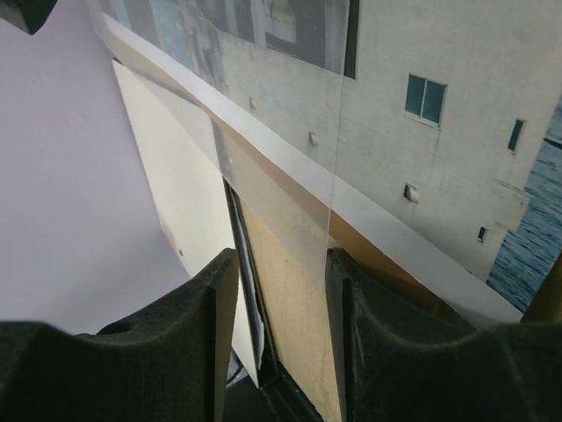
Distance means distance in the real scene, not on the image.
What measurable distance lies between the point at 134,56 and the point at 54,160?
213 mm

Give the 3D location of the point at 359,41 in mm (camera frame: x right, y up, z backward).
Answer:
(18, 39, -89)

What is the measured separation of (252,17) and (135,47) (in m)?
0.215

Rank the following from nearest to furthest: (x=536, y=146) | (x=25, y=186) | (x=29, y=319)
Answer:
(x=536, y=146), (x=25, y=186), (x=29, y=319)

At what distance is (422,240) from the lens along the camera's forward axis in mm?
98

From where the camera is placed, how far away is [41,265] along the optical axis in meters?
0.487

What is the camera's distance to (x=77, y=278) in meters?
0.517

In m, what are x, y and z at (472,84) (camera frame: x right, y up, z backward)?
(0.036, 0.024, -0.071)

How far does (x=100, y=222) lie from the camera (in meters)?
0.507

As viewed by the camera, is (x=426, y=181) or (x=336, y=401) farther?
(x=336, y=401)

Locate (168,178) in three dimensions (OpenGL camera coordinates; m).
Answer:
(-0.112, 0.032, -0.381)

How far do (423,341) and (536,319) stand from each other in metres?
0.031

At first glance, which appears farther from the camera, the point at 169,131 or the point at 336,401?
the point at 169,131

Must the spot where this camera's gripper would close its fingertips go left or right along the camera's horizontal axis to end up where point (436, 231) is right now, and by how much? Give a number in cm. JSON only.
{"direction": "right", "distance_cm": 3.8}

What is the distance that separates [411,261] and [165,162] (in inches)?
12.00

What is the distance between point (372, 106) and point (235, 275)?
0.076m

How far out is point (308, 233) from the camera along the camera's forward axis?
0.522ft

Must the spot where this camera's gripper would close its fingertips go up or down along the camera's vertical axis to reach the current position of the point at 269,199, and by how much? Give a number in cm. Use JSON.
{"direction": "up", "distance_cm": 2.3}

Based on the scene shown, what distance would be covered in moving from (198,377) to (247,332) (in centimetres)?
23.2

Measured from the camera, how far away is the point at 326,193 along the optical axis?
5.19 inches

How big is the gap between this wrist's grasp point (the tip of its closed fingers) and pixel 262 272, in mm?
105

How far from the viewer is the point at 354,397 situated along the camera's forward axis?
90mm

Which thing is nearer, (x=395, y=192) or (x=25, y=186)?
(x=395, y=192)

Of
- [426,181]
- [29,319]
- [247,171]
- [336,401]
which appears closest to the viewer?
[426,181]

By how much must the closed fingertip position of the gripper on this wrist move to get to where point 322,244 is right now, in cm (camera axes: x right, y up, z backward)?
(1.6, 0.4, -0.1)

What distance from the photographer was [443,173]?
8.4 centimetres

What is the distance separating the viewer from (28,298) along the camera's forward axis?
49.3 cm
